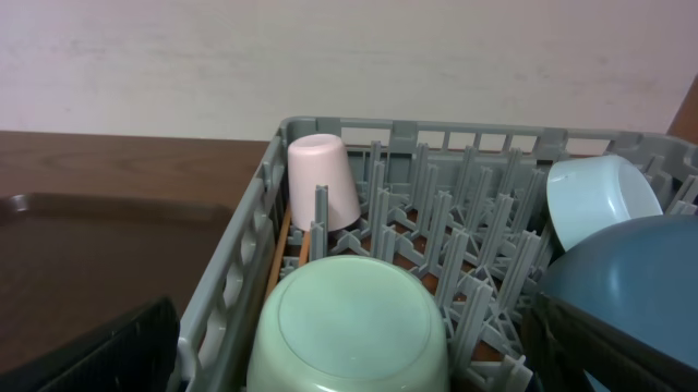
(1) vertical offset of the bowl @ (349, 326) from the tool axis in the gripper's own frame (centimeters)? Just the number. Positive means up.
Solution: -6.1
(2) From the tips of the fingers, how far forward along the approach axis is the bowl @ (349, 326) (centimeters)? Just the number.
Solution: 6.0
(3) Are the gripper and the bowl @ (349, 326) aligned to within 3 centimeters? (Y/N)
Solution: N
